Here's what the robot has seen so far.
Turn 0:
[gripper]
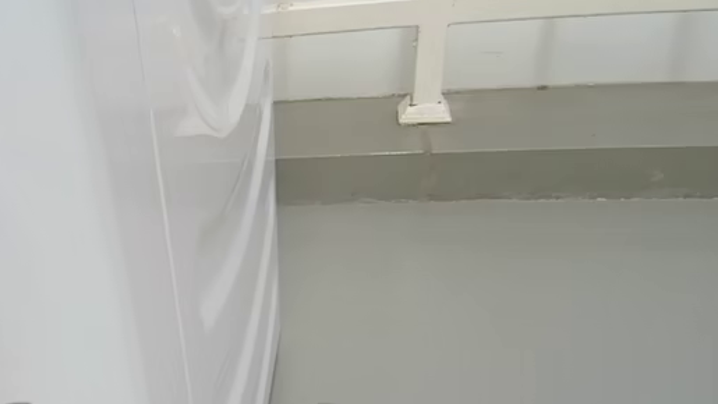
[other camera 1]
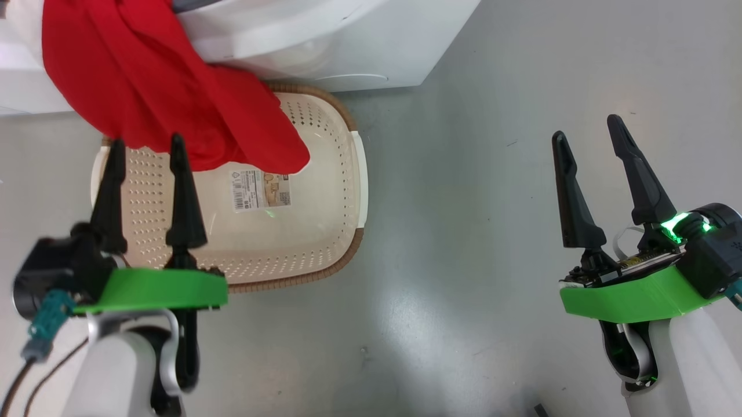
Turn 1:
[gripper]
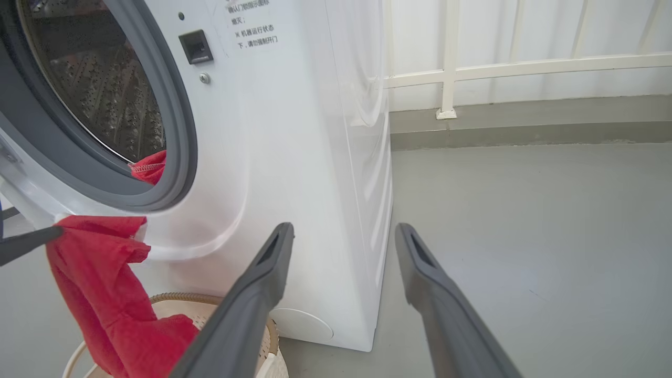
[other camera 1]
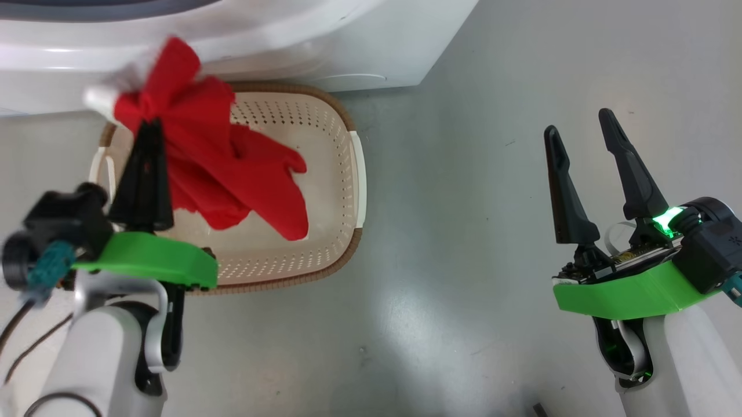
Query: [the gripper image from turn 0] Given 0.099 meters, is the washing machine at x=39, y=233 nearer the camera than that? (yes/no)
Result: no
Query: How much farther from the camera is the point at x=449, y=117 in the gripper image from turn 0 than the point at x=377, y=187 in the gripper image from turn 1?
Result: 0.707 meters
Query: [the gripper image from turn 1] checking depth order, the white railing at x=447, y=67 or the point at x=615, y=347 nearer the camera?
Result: the point at x=615, y=347
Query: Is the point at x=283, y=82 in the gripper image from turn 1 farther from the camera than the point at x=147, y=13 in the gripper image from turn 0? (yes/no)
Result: no
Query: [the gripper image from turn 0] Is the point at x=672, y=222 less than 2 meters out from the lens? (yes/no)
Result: yes
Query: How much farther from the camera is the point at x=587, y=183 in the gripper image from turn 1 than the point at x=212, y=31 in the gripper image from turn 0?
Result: 0.308 meters
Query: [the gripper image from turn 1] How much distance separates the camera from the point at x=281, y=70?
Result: approximately 0.171 meters
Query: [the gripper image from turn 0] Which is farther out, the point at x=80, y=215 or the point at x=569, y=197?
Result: the point at x=569, y=197
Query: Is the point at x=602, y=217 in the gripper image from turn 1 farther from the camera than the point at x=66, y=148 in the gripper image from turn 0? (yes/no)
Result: yes
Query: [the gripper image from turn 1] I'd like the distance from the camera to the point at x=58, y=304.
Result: approximately 0.670 meters
